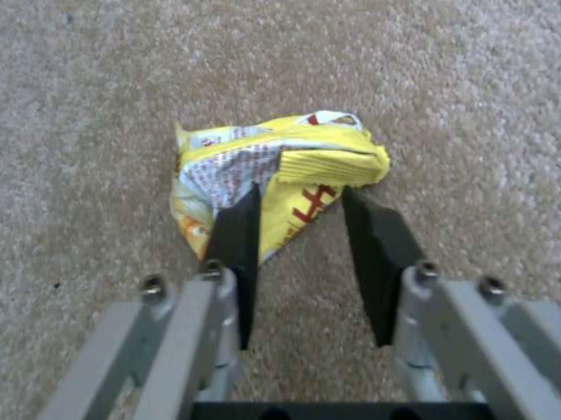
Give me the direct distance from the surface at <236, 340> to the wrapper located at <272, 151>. 6.3 cm
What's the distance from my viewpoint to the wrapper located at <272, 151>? 12.7 cm
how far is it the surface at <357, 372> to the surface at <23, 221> 19.7 cm
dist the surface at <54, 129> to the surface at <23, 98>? 4.3 cm
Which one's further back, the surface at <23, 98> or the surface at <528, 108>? The surface at <23, 98>
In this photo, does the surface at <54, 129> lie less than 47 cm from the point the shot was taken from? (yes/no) Yes
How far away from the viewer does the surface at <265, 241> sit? 13.5 cm
